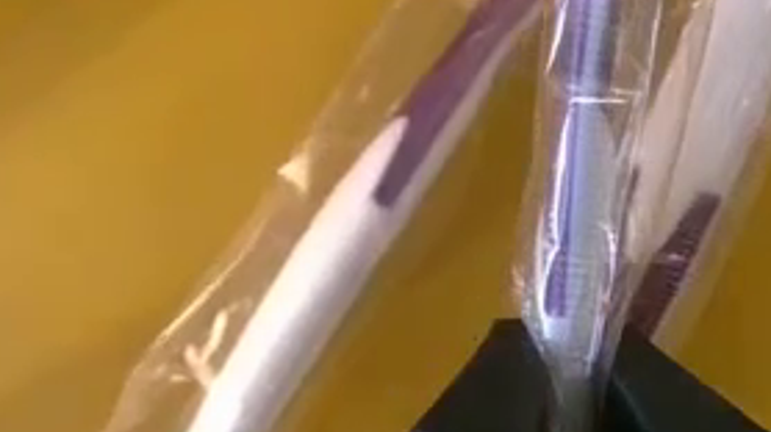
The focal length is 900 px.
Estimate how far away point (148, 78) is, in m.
0.126
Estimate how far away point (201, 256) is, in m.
0.123
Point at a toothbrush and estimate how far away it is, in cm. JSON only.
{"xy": [370, 206], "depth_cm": 11.5}
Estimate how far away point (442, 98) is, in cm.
11.7
